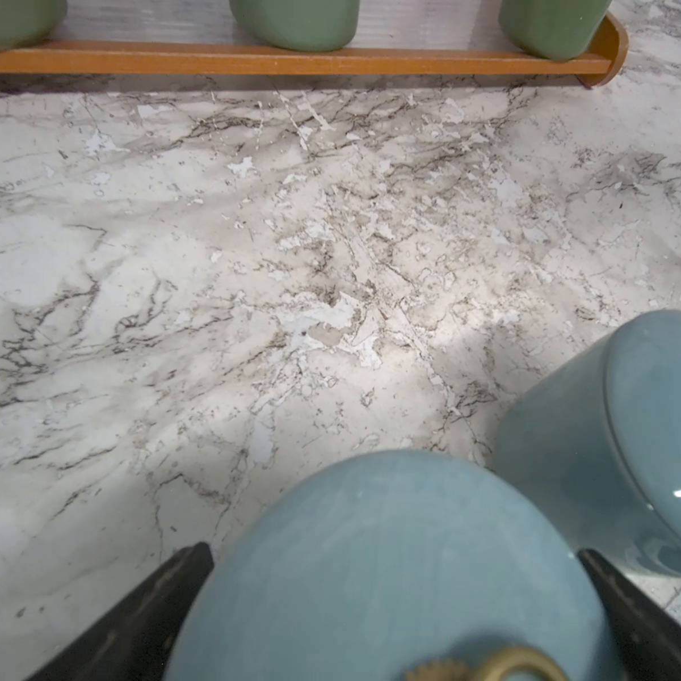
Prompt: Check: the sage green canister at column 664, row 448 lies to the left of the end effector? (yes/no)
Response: no

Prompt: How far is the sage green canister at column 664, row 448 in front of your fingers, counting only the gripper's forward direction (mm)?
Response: roughly 15 millimetres

